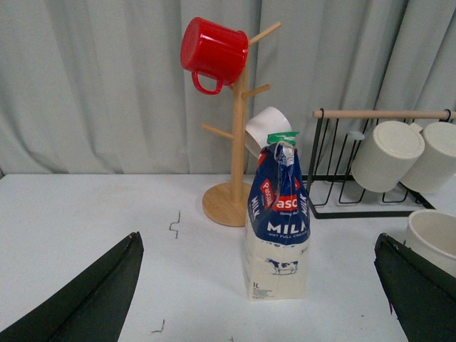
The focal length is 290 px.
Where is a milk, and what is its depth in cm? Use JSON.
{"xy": [279, 221], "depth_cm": 29.5}
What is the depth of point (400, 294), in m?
0.087
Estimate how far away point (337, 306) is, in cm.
36.2
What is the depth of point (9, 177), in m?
0.618
